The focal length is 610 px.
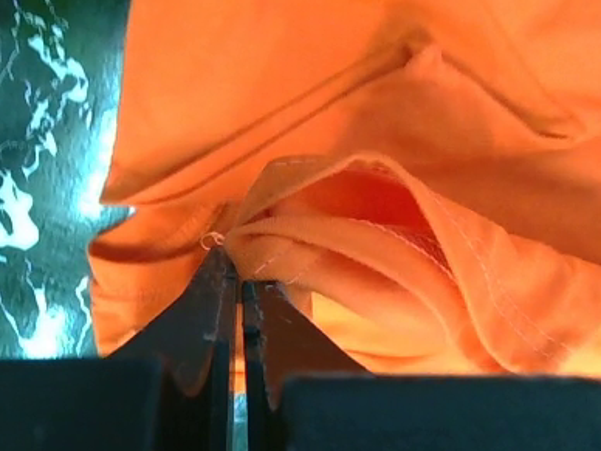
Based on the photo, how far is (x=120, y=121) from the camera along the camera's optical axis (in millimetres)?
242

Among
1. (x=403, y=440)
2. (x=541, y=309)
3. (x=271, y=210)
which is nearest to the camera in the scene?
(x=403, y=440)

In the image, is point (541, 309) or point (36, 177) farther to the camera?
point (36, 177)

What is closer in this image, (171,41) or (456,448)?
(456,448)

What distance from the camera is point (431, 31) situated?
0.224 metres

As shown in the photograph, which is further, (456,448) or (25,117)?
(25,117)

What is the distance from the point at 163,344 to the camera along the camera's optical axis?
0.088 m

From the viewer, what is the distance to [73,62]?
0.238 meters

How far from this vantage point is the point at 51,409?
32 millimetres

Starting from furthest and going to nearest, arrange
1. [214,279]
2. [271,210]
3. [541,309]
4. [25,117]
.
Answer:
1. [25,117]
2. [541,309]
3. [271,210]
4. [214,279]

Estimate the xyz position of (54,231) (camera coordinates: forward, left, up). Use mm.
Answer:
(276, 115, -3)

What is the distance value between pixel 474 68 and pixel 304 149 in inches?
2.82

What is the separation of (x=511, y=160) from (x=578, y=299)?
58mm

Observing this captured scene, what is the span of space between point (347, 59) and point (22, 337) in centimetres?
21.7

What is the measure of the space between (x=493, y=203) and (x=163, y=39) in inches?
5.72

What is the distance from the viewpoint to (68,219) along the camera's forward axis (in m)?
0.272

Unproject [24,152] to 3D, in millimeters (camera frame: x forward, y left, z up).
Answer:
(258, 123, 32)

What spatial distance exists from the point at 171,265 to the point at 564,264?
0.157 meters

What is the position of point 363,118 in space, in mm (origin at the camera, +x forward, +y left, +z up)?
(239, -24, 42)

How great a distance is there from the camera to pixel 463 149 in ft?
0.793

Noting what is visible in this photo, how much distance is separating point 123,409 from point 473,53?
220mm

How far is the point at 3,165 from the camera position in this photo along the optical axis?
10.27 inches

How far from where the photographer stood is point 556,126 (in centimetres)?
23.6
